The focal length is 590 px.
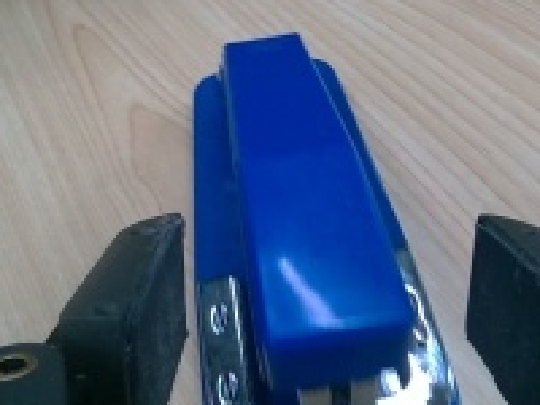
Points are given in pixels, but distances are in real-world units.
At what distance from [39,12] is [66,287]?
0.142 m

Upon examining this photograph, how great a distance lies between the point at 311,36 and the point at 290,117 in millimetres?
112

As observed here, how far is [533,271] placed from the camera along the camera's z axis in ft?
0.257

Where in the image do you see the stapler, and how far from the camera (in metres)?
(306, 230), 0.099 metres

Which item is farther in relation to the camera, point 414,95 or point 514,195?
point 414,95

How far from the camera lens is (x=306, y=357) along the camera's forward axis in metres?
0.087

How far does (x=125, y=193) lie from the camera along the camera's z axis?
186 mm

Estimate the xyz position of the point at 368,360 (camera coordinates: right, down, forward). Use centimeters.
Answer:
(1.5, 2.4, 8.8)

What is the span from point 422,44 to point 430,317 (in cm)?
12.1

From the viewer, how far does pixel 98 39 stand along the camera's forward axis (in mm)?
238

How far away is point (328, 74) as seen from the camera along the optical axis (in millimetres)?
197

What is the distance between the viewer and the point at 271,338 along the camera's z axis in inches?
3.41

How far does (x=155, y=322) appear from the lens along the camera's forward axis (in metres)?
0.078

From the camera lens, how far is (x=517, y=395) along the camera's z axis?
0.082m

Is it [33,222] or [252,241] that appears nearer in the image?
[252,241]

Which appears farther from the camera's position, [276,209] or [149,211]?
[149,211]

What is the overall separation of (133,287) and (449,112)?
0.490 ft

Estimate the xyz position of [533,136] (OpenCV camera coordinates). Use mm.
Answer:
(84, -21, 187)
